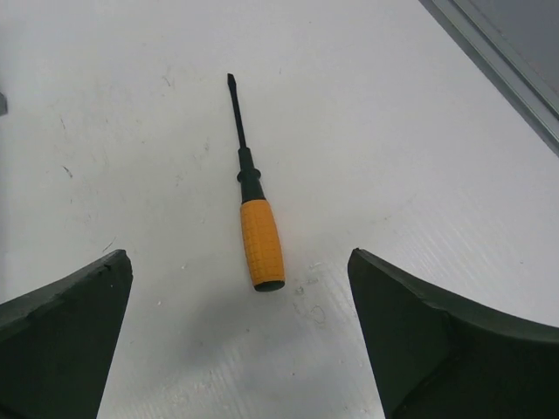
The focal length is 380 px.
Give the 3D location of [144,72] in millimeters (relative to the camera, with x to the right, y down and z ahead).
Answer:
(-106, -107, 286)

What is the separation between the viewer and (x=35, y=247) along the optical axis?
0.816 ft

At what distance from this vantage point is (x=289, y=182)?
0.256 metres

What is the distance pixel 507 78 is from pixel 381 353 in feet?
0.794

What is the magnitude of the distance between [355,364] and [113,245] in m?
0.172

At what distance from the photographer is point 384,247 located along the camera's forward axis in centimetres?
24.2

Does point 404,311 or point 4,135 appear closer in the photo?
point 404,311

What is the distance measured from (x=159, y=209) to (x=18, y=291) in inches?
4.39

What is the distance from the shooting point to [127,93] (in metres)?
0.282

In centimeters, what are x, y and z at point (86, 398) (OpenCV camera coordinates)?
(-5.5, 5.4, 10.2)

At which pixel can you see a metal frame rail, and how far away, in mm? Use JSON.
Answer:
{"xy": [523, 100], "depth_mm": 270}

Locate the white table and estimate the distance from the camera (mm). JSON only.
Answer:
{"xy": [414, 148], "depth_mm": 260}

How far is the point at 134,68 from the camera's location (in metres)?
0.288

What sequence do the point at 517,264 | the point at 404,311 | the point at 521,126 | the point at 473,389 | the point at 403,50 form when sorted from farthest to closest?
the point at 403,50 → the point at 521,126 → the point at 517,264 → the point at 404,311 → the point at 473,389

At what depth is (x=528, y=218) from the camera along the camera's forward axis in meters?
0.244

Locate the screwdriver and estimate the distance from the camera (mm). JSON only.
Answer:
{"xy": [250, 188], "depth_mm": 244}

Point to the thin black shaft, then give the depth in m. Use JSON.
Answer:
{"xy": [236, 110], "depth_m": 0.271}

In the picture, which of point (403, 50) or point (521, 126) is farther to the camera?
point (403, 50)

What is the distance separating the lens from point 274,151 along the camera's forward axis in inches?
10.35

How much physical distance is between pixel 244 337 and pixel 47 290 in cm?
15.0

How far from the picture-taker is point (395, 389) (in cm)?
11.0
